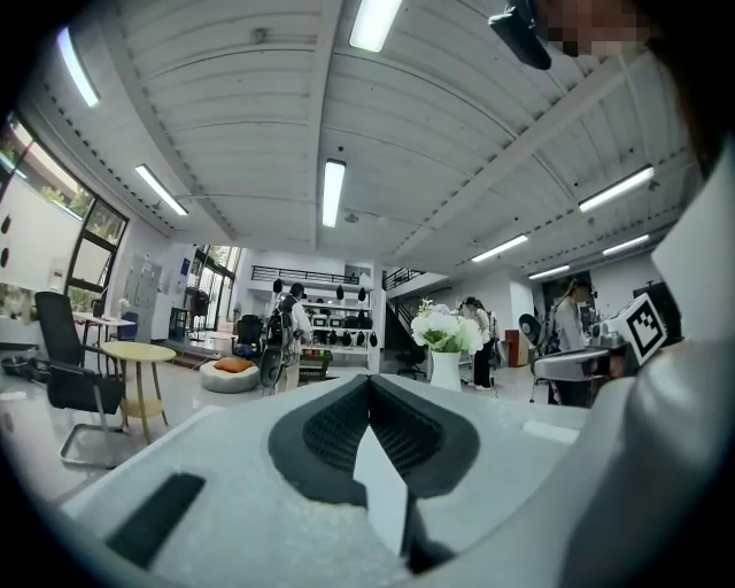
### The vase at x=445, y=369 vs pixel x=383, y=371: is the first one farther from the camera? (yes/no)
No.

